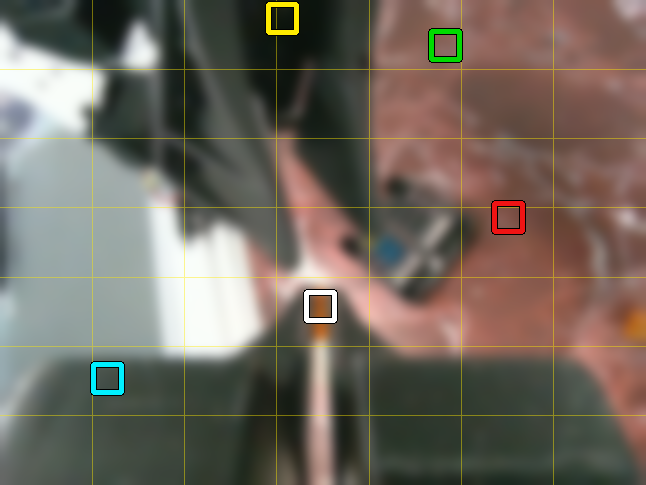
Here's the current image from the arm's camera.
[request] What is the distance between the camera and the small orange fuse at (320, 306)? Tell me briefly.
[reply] About 12.4 centimeters from the camera.
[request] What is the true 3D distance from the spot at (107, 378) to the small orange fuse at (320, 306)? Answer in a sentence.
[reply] It comes to 9.4 centimeters.
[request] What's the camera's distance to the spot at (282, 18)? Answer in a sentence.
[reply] I'd estimate 16.6 centimeters.
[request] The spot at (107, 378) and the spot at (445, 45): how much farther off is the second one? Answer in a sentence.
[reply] It's 37.5 centimeters farther away.
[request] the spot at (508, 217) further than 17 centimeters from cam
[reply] yep
